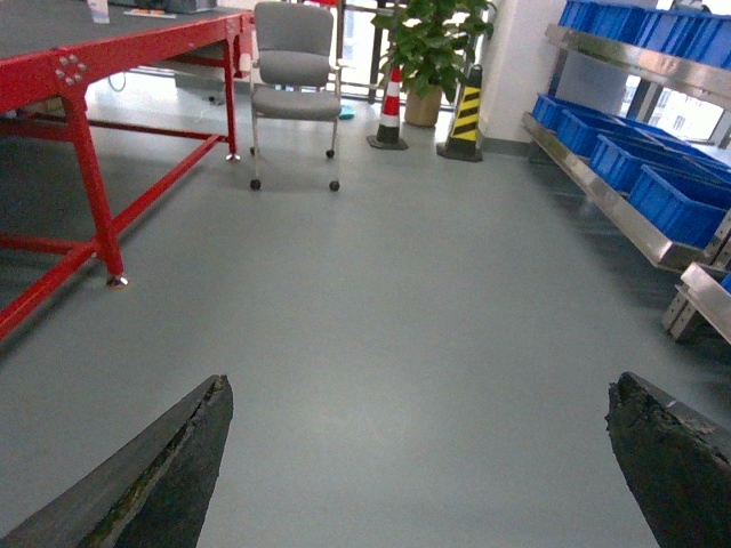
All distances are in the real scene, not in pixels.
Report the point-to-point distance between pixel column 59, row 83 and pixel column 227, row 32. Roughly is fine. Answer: That's roughly 1.5 m.
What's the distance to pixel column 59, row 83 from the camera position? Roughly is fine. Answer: Maybe 1.3 m.
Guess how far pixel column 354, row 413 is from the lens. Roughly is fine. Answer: It's roughly 1.3 m from the lens.
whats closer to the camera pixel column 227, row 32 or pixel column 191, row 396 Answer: Pixel column 191, row 396 is the nearer one.
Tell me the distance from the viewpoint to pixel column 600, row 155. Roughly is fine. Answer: It's 2.3 m away.
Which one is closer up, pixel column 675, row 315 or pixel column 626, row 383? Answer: The closer one is pixel column 626, row 383.
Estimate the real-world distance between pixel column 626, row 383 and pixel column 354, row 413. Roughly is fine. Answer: About 1.3 m.
